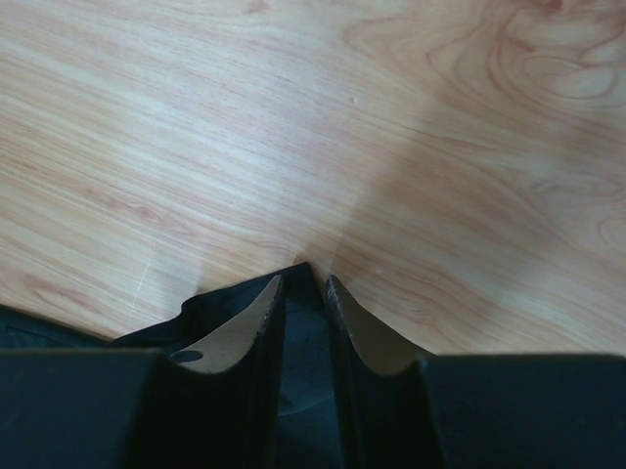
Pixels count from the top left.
How much is the distance from point [578, 228] to the spot at [305, 341]? About 4.2 in.
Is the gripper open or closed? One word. Open
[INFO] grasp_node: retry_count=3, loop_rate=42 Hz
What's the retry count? The retry count is 3.
How far does the spot at [305, 341] lie from the point of view of this shot? About 6.4 in.
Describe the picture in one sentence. Two dark gripper fingers reach in from the bottom edge over dark, fabric-like material lying on a light wood-grain surface.
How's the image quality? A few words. Slightly soft, dark at the bottom
please estimate depth for point [461, 42] About 4.0 in.
